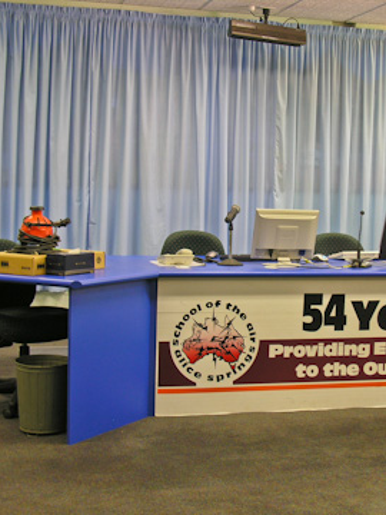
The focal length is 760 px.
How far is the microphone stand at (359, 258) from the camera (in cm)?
460.2
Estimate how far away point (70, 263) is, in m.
3.734
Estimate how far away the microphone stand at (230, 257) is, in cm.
453.1
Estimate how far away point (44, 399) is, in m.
3.789
